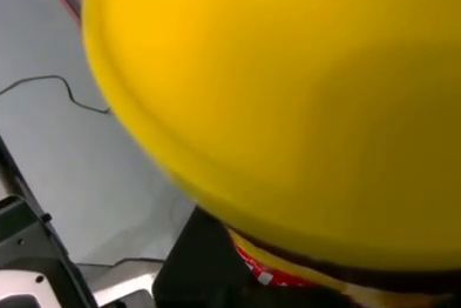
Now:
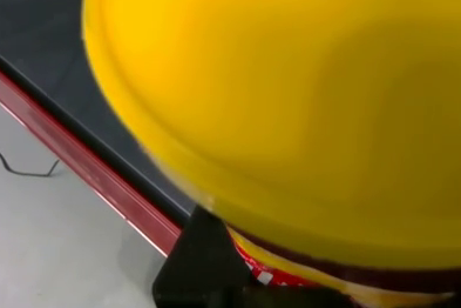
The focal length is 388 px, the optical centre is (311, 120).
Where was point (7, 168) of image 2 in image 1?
[72, 99]
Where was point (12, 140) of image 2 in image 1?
[80, 74]
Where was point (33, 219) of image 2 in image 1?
[87, 149]
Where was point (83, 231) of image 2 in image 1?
[130, 170]
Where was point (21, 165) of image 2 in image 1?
[85, 98]
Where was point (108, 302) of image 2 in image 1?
[141, 240]
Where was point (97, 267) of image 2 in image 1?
[137, 206]
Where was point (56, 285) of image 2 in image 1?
[98, 214]
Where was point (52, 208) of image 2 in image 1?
[105, 143]
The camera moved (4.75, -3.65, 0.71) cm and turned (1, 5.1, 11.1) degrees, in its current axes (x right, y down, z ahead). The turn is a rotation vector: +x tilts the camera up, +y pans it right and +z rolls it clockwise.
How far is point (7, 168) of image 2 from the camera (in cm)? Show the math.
In image 1: (72, 99)
Lens distortion: small
Without the rotation = (72, 99) rotated by (-1, -5.1, -11.1) degrees = (23, 157)
Parallax in x = 23 − 7 = 16 px
Pixels from centre = 23 − 311 = -288 px
Depth = (focal length × move right − pixels from centre × move ahead) ÷ parallax = (388 × 4.75 − (-288) × 0.71) ÷ 16 = (1843 − (-204.48)) ÷ 16 = 2047.48 ÷ 16 = 128.0 cm
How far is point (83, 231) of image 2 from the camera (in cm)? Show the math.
In image 1: (130, 170)
Lens distortion: small
Without the rotation = (130, 170) rotated by (-1, -5.1, -11.1) degrees = (100, 218)
Parallax in x = 100 − 83 = 17 px
Pixels from centre = 100 − 311 = -211 px
Depth = (focal length × move right − pixels from centre × move ahead) ÷ parallax = (388 × 4.75 − (-211) × 0.71) ÷ 17 = (1843 − (-149.81)) ÷ 17 = 1992.81 ÷ 17 = 117.2 cm
